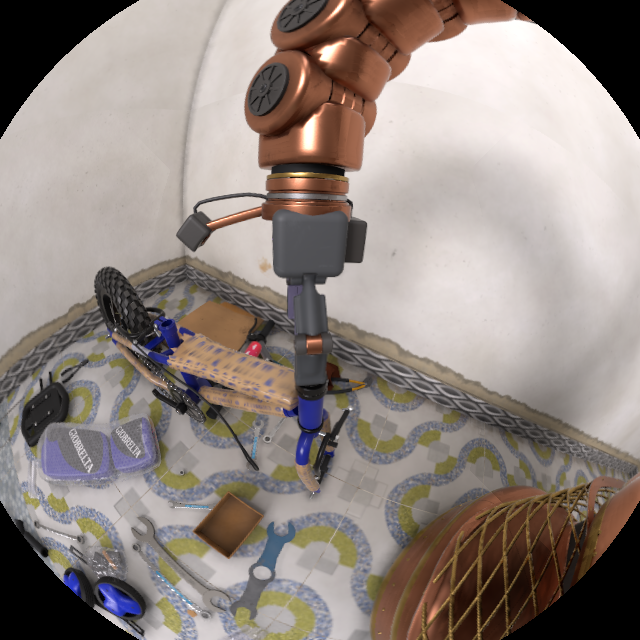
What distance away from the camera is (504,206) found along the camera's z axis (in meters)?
0.346

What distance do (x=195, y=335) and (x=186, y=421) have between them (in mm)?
297

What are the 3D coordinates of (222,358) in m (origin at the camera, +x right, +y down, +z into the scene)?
(-0.155, 0.061, 0.326)

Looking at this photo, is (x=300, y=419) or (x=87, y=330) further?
(x=87, y=330)

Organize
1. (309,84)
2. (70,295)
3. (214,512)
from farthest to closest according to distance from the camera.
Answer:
(70,295), (214,512), (309,84)

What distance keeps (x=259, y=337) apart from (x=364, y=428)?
463 mm

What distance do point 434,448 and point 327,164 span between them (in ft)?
2.387

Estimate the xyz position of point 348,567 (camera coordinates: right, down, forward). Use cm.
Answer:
(6.1, 53.0, 25.5)

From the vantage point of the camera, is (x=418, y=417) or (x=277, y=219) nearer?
(x=277, y=219)

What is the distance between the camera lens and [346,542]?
309 millimetres

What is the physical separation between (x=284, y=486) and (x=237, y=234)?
83.2 cm

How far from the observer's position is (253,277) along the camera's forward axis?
0.828m

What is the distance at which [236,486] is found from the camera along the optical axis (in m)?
0.384

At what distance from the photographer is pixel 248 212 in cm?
14.8

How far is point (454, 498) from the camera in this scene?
391 millimetres

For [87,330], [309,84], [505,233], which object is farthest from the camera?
[87,330]

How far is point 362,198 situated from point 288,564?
883mm

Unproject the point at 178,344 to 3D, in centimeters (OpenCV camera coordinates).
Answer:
(-27.1, 4.7, 36.3)

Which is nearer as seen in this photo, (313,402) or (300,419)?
(313,402)

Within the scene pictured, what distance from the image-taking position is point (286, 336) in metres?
0.845

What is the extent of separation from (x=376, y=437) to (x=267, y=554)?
0.425m

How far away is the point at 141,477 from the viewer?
0.313 meters

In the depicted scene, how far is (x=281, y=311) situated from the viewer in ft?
2.703
